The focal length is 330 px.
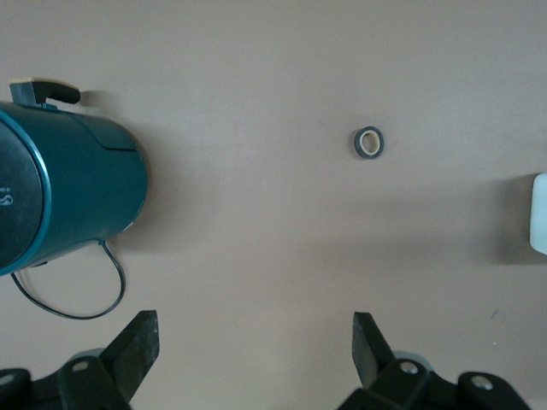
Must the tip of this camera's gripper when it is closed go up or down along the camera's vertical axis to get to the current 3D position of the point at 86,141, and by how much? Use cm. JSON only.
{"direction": "up", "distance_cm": 15.3}

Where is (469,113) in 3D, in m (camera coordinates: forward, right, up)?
(0.575, 0.338, 0.167)

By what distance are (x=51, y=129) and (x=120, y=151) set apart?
0.434 ft

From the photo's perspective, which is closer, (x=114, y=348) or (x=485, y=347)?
(x=114, y=348)

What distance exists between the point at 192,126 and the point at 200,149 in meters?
0.043

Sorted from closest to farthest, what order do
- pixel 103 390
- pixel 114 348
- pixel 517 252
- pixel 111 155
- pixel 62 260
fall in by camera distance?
pixel 103 390 → pixel 114 348 → pixel 111 155 → pixel 517 252 → pixel 62 260

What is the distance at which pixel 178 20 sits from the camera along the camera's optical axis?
575mm

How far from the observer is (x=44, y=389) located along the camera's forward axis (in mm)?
102

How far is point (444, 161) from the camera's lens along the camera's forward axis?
587 millimetres

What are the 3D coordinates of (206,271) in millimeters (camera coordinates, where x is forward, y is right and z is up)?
(635, -134, -120)

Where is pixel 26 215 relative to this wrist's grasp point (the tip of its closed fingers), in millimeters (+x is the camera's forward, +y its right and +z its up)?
(195, -263, 55)

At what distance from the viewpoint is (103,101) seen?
59.8 cm

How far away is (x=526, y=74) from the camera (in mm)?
562

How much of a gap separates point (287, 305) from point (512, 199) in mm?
453

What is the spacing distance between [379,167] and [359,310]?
0.892 ft

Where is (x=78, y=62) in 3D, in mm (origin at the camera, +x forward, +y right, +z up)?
(590, -356, 263)

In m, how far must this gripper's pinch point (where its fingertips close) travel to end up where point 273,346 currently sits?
0.528

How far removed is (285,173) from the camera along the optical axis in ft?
1.981

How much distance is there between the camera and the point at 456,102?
0.573 meters

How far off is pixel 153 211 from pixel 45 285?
0.275m

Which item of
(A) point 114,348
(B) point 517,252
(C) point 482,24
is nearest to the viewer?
(A) point 114,348

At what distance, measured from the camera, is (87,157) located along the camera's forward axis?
16.99 inches

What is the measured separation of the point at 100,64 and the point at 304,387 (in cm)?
72.3

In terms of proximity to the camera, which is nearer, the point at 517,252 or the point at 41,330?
the point at 517,252

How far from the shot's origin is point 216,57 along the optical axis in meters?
0.581

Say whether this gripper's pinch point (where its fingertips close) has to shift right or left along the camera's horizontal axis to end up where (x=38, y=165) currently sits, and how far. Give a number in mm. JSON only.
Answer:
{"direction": "left", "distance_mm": 246}

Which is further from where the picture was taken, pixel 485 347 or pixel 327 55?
pixel 485 347
